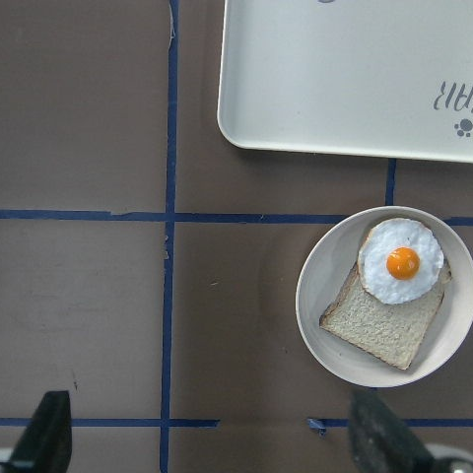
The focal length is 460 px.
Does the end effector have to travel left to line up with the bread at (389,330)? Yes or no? no
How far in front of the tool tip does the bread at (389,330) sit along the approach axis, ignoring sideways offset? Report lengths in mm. approx. 332 mm
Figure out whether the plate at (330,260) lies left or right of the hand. right
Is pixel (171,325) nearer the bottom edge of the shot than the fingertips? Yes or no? no
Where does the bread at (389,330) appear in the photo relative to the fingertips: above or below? above
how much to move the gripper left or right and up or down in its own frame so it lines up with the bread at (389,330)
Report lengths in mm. 224 mm right and 81 mm down
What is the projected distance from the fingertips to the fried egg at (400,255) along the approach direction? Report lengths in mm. approx. 319 mm
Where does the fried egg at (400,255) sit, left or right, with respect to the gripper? right
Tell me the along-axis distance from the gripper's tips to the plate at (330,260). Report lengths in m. approx. 0.342 m
